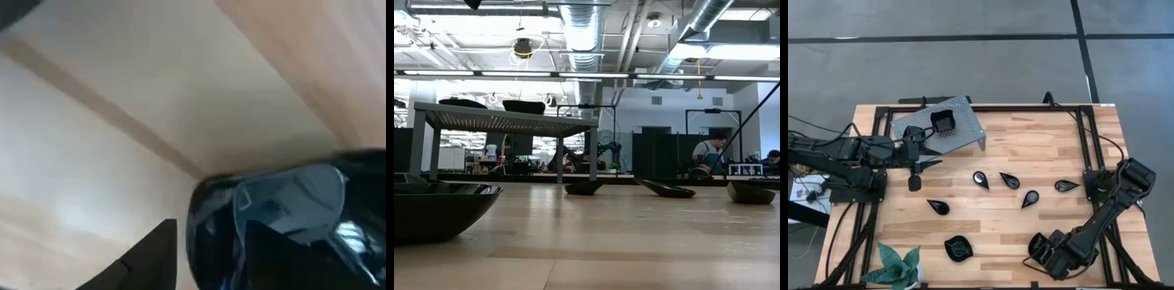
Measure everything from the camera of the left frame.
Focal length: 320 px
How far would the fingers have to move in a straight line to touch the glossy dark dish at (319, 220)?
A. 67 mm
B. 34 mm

B

